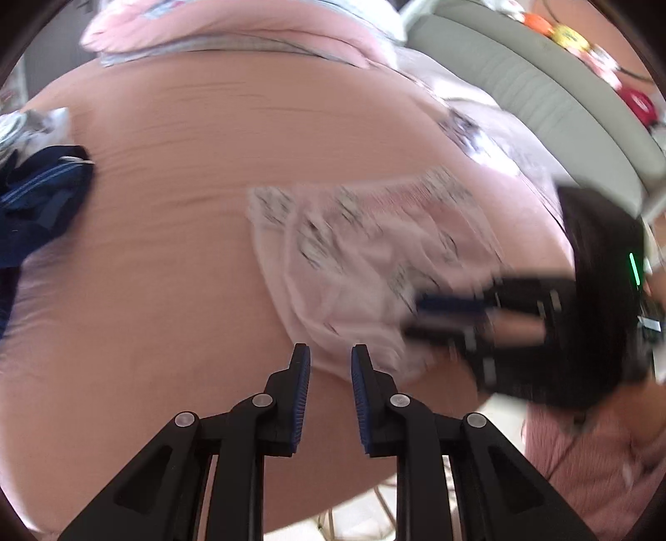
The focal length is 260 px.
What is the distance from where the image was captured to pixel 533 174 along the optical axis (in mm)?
465

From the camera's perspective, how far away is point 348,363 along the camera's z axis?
0.160 metres

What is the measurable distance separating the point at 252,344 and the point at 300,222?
10.0 cm

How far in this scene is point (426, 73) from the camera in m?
0.631

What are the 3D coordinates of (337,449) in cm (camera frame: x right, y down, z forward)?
(0.5, 10.3, 13.6)

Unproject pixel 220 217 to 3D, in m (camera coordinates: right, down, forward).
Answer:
(-0.087, -0.052, 0.186)

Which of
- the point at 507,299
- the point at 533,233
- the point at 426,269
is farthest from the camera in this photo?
the point at 533,233

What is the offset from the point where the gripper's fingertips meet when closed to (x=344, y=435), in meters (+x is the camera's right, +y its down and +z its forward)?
(0.009, 0.061, 0.010)

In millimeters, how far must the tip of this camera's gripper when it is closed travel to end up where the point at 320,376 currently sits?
35

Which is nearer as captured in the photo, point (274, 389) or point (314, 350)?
point (274, 389)

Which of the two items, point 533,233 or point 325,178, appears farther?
point 533,233

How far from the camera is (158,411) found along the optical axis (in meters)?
0.115

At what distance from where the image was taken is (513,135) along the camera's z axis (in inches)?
21.12

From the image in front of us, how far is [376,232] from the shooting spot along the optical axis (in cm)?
21.2

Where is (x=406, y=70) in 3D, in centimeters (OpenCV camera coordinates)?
(26.8, -75.0, 64.5)

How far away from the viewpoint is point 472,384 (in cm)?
18.0

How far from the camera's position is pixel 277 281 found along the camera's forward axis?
0.570 ft

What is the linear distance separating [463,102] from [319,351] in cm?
86.4

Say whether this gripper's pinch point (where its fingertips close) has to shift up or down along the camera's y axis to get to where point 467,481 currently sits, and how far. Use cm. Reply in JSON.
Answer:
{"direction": "down", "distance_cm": 2.0}

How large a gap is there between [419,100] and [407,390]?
2.089 ft

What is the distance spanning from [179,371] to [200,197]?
0.140m

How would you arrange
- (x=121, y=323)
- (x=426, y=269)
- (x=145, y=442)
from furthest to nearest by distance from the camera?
1. (x=426, y=269)
2. (x=121, y=323)
3. (x=145, y=442)

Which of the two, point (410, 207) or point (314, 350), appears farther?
point (410, 207)

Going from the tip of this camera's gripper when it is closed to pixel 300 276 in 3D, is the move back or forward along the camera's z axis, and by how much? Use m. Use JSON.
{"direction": "forward", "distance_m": 0.047}

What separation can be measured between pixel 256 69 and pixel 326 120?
0.790 ft

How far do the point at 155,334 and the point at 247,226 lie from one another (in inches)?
4.15

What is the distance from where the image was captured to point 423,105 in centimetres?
47.2
